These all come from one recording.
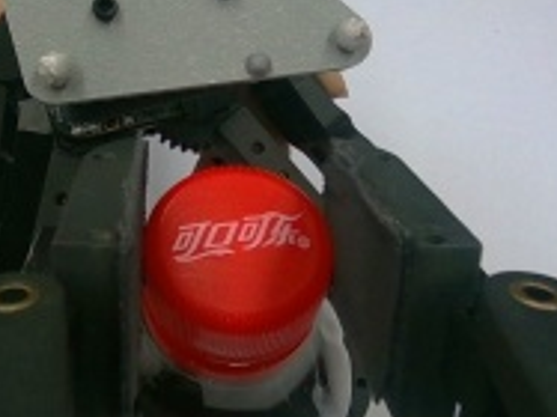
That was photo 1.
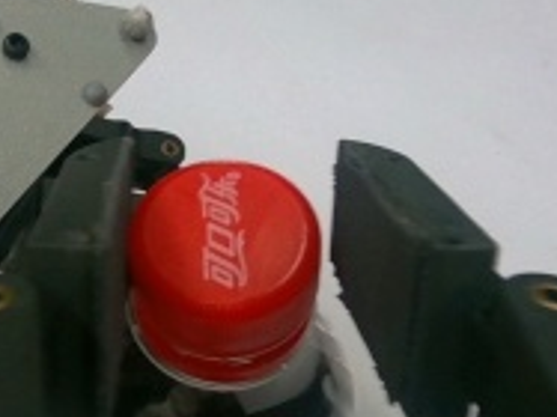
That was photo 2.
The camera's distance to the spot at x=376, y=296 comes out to four inches.
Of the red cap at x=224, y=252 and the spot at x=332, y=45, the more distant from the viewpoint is the spot at x=332, y=45.
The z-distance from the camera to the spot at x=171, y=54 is sixteen inches.
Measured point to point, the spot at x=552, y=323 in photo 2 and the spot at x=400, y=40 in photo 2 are fifteen inches apart.
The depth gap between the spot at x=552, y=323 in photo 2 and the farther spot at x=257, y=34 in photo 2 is fourteen inches.
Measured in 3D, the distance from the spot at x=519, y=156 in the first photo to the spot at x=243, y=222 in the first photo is twelve inches.
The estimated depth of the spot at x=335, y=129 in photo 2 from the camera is fifteen inches.
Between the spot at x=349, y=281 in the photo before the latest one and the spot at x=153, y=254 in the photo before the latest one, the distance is one inch.
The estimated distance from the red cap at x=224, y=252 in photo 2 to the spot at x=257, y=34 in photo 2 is fourteen inches.
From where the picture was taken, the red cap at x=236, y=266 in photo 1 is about four inches away.
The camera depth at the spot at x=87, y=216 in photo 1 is three inches.
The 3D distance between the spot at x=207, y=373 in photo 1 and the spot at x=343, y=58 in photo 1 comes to three inches.
